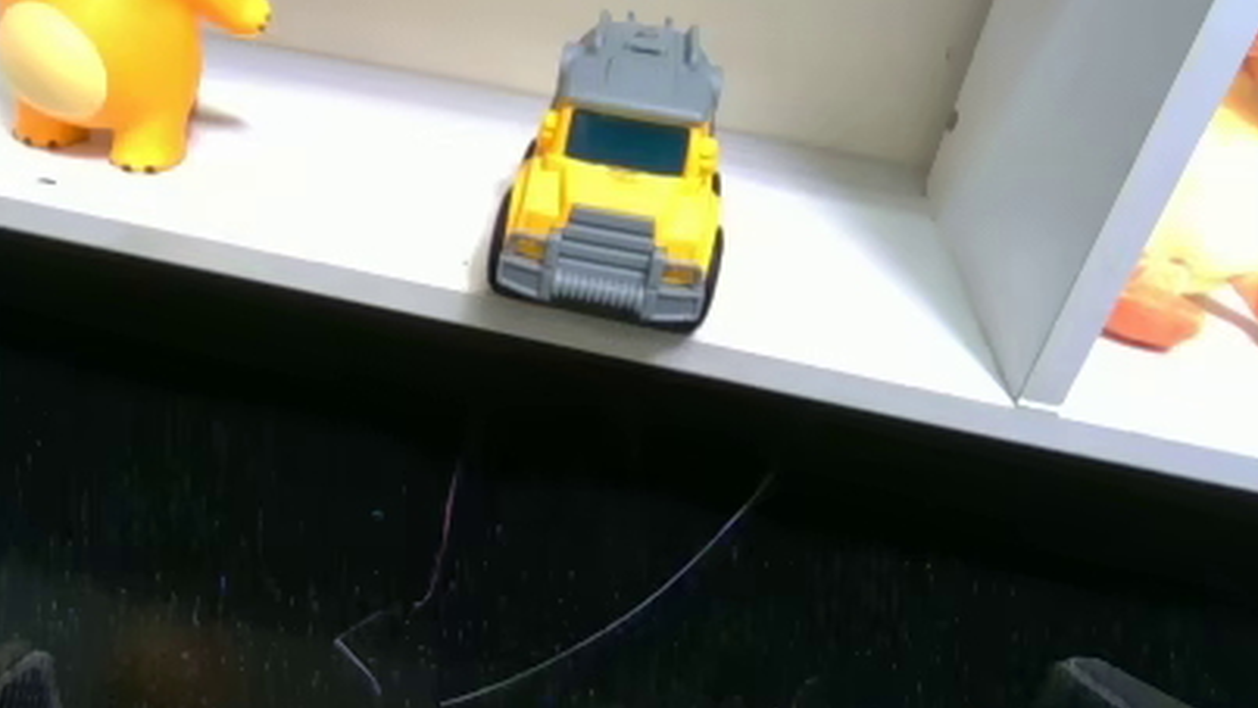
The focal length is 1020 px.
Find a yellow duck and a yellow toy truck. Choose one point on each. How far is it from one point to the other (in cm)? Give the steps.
Yellow duck: at (1231, 235), depth ≈ 32.6 cm
Yellow toy truck: at (607, 235), depth ≈ 26.2 cm
Offset across the image ≈ 21.2 cm
Depth offset = 32.6 − 26.2 = 6.4 cm
Straight-line distance = √(offset across the image² + depth offset²) = √(21.2² + 6.4²) = 22.1 cm
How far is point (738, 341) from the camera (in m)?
0.299
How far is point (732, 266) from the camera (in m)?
0.341
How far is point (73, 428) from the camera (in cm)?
37.7
